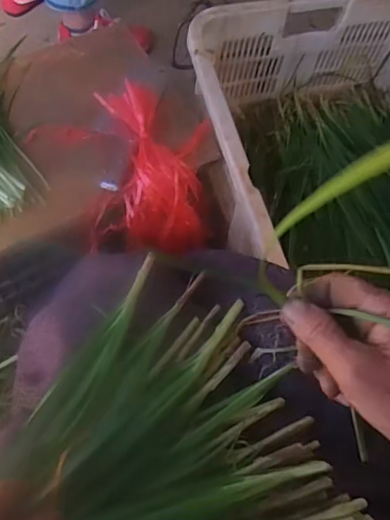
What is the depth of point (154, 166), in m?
0.693
